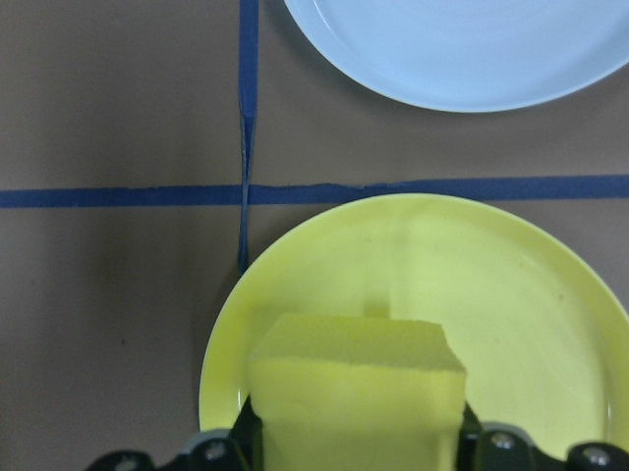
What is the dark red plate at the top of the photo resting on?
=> The plate at the top is pale blue rather than dark red, and it rests on a grey-brown surface.
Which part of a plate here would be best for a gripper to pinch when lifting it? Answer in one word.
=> Rim
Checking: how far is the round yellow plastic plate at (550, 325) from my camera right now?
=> 0.198m
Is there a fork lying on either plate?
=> No, no fork can be seen on either plate.
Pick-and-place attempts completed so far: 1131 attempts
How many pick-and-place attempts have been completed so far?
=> So far, 1131 attempts have been completed.
